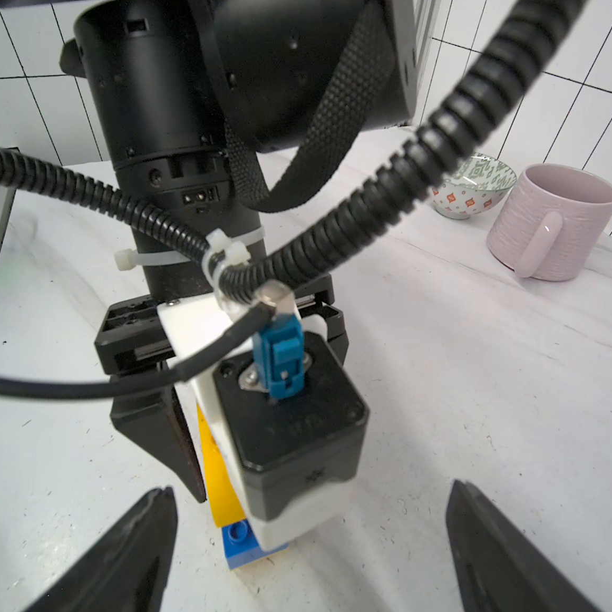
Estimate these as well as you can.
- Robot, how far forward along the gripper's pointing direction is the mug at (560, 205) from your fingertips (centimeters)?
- 28.2 centimeters forward.
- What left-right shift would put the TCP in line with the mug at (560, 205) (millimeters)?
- Should be 238 millimeters right.
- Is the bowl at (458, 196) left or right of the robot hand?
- Right, as far as I can tell.
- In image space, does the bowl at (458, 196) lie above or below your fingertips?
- The bowl at (458, 196) appears above the fingertips in the picture.
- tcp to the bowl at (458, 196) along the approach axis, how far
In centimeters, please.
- That'd be 37.2 centimeters.
